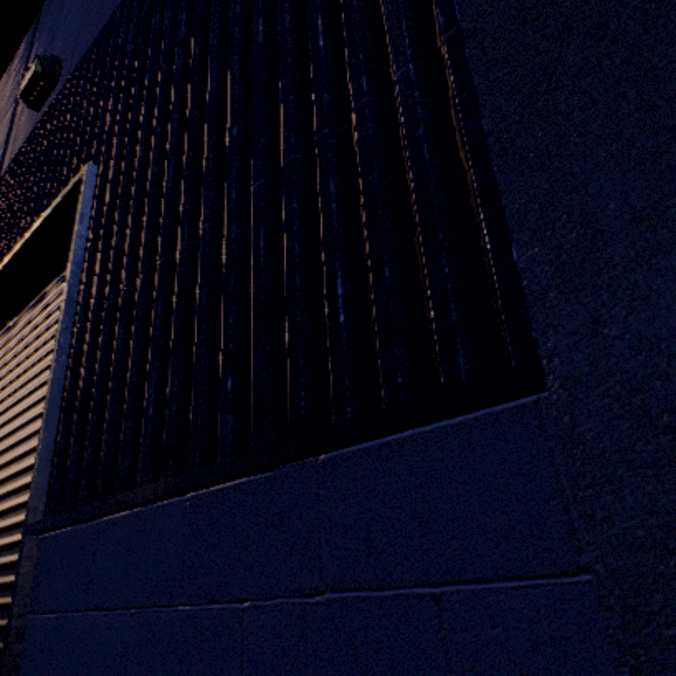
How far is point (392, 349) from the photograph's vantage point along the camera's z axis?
1.21 meters

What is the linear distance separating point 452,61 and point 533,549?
110 centimetres

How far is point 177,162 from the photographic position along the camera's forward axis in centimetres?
237

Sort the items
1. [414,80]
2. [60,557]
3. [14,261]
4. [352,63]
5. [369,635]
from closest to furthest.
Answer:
[369,635]
[414,80]
[352,63]
[60,557]
[14,261]

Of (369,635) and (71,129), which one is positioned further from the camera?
(71,129)

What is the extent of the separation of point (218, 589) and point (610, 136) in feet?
4.67

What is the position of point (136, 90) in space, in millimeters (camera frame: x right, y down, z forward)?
(-1125, -1417, 3053)

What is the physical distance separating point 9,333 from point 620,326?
16.5 feet

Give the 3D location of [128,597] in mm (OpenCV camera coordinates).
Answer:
(-649, 813, 1851)

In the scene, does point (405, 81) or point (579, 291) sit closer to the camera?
point (579, 291)

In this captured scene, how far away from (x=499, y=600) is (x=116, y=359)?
6.28 feet

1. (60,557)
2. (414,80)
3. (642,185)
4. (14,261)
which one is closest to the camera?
(642,185)

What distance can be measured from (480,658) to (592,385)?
0.55m

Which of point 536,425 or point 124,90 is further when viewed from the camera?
point 124,90

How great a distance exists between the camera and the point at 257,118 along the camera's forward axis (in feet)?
6.32

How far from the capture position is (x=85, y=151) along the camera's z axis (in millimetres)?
3522

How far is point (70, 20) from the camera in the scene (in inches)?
197

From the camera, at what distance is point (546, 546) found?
34.1 inches

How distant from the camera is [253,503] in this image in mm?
1470

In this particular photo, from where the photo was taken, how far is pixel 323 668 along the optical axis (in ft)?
3.87

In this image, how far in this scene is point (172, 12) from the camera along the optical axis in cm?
291

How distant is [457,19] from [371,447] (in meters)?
1.08

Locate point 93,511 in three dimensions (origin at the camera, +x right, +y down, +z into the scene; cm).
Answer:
(-85, 60, 206)
